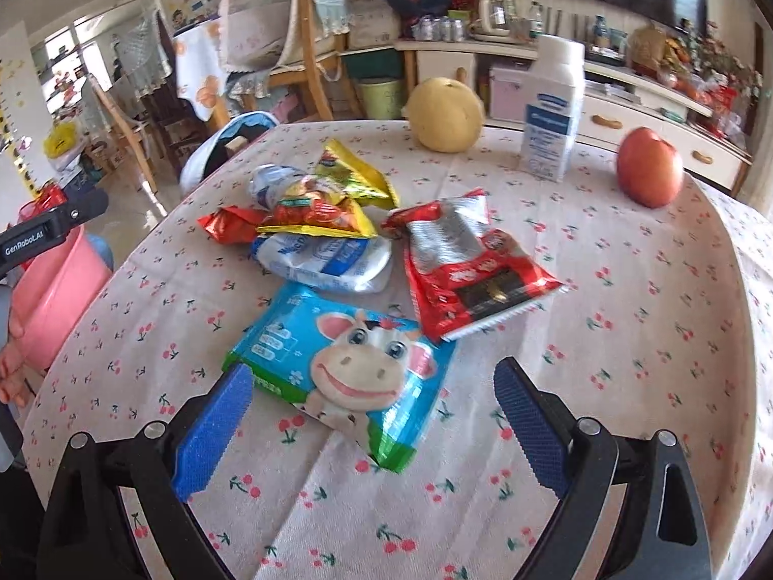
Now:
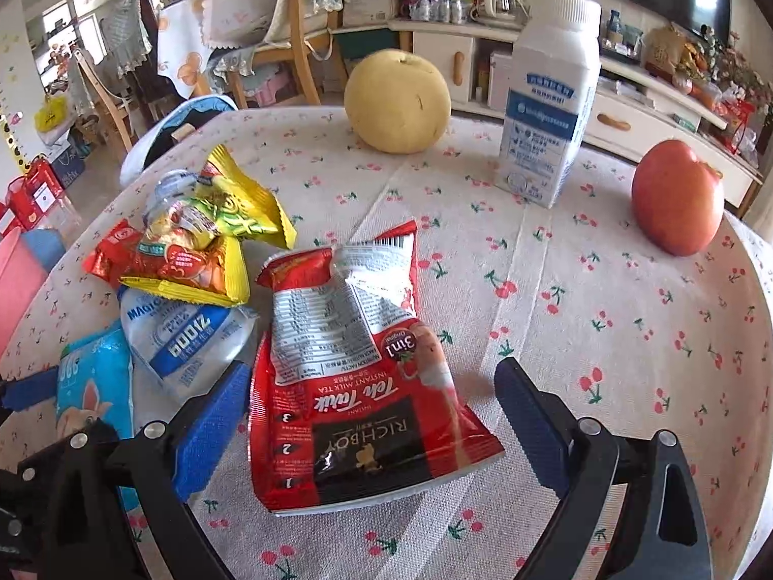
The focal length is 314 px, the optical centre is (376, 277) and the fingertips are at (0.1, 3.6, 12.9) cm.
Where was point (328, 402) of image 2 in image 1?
[458, 276]
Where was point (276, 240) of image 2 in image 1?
[385, 203]
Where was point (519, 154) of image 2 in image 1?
[535, 146]
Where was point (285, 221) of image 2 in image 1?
[392, 190]
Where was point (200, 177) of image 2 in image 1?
[321, 160]
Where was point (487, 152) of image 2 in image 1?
[509, 149]
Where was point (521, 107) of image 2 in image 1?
[534, 115]
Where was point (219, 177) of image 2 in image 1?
[339, 160]
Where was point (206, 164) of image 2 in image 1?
[325, 151]
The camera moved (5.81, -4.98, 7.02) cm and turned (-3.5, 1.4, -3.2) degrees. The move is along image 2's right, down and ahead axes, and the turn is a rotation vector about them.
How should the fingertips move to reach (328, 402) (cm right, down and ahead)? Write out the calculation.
In image 1: (458, 276)
Lens distortion: small
Corrected for the turn = (458, 276) rotated by (3.5, -1.4, 3.2) degrees = (450, 261)
Disparity in y = 261 − 402 = -141 px
Pixels from centre = 261 − 277 = -16 px
Depth = (focal length × move down − pixels from centre × move ahead) ÷ disparity = (314 × (-4.98) − (-16) × 7.02) ÷ (-141) = (-1563.72 − (-112.32)) ÷ (-141) = -1451.4 ÷ (-141) = 10.3 cm
Right of the camera ≈ -1.7 cm
Down from the camera ≈ 4.4 cm
From the fingertips = (right, down, depth) − fingertips = (-1.7, 4.4, 10.3) − (0.1, 3.6, 12.9) = (-1.8, 0.8, -2.6) cm
Between the fingers? maybe
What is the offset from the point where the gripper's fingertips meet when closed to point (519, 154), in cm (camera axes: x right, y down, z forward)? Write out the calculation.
In image 1: (535, 146)
Lens distortion: too large to triangulate
Depth ≈ 16.6 cm
Right of the camera ≈ 8.7 cm
Down from the camera ≈ -7.5 cm
From the fingertips = (right, down, depth) − fingertips = (8.7, -7.5, 16.6) − (0.1, 3.6, 12.9) = (8.6, -11.1, 3.7) cm
Between the fingers? no
